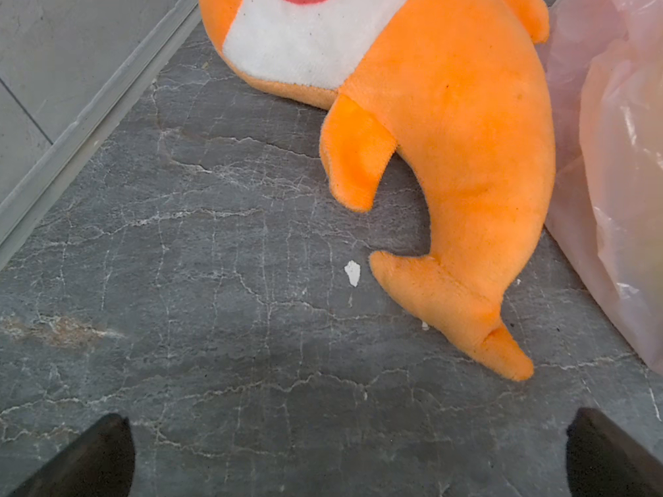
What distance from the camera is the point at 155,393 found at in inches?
6.62

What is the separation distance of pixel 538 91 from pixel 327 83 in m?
0.081

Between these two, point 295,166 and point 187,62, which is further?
point 187,62

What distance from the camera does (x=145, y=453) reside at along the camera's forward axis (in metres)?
0.160

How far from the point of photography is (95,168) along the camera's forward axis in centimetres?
22.6

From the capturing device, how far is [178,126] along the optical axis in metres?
0.233

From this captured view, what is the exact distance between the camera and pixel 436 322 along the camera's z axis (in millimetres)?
155

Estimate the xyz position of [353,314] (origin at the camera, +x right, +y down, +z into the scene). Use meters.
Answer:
(0.009, 0.022, 0.173)

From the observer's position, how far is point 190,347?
17.5cm

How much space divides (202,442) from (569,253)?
0.149m

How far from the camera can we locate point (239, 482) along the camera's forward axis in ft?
0.499

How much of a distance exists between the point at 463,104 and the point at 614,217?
6.0 centimetres

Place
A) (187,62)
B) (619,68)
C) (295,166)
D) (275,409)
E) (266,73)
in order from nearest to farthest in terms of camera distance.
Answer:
1. (619,68)
2. (275,409)
3. (266,73)
4. (295,166)
5. (187,62)

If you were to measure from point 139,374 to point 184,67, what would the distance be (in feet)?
0.553

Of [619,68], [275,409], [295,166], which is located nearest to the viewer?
[619,68]

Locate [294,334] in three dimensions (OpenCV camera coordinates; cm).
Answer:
(-1.3, 2.9, 17.2)

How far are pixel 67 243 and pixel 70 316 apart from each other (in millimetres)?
36

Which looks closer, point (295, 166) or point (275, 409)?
point (275, 409)

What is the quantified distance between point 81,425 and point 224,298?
62 millimetres

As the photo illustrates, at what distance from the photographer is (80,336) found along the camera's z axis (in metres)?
0.183

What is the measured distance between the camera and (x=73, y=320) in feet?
0.612

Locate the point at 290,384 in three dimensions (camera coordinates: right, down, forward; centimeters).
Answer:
(-1.4, 4.4, 16.4)

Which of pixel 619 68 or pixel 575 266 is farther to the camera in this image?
pixel 575 266
